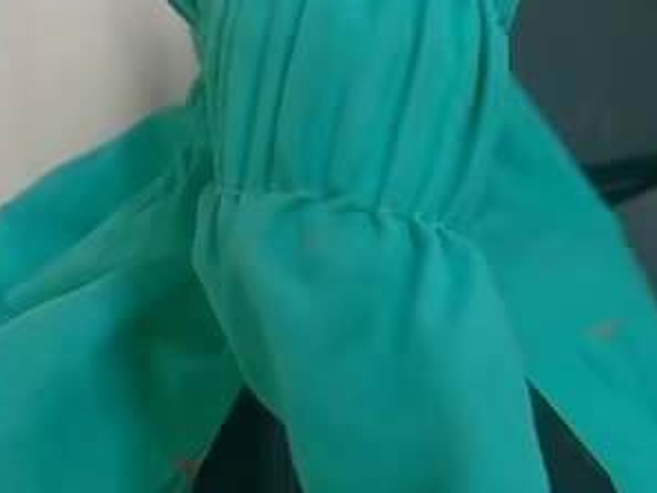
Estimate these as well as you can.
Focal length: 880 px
If I'm looking through this camera, how far away is point (282, 182) (m)? Return JSON.
=> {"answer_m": 0.070}
Give me the range from the camera to point (463, 295). (Unit: m) Return JSON.
=> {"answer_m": 0.064}
Can you tell how far point (388, 279) is from the camera (m)? Return JSON.
=> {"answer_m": 0.063}
How long would a straight line from point (388, 279) to point (248, 135) be (m)? Return JSON.
=> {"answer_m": 0.018}
